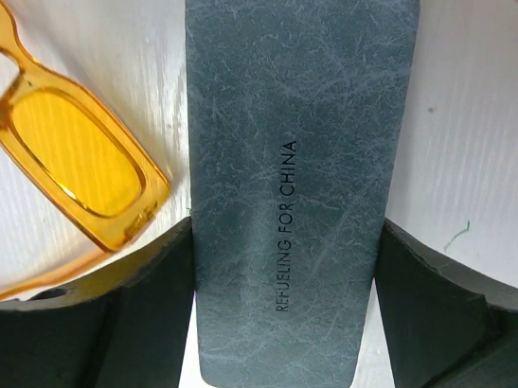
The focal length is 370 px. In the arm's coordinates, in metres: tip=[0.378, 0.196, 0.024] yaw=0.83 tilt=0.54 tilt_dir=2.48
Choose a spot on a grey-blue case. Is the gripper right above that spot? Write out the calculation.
Grey-blue case: pixel (298, 53)
Going straight down, the gripper lands at: (287, 223)
Error right in the picture: about 0.004 m
Error up in the picture: about 0.066 m
Picture right, in the arm's axes = (cos(yaw), sin(yaw)) = (cos(0.83), sin(0.83)) = (0.675, 0.738)
Picture up, in the arm's axes = (-sin(yaw), cos(yaw)) = (-0.738, 0.675)
Move = error right * picture right + error up * picture up = 0.004 * (0.675, 0.738) + 0.066 * (-0.738, 0.675) = (-0.046, 0.048) m
New position = tip + move = (0.378, 0.196) + (-0.046, 0.048) = (0.332, 0.244) m
Length of the move = sqrt((-0.046)^2 + 0.048^2) = 0.066 m
Lined up (within 0.02 m)? 0.066 >= 0.02, so no
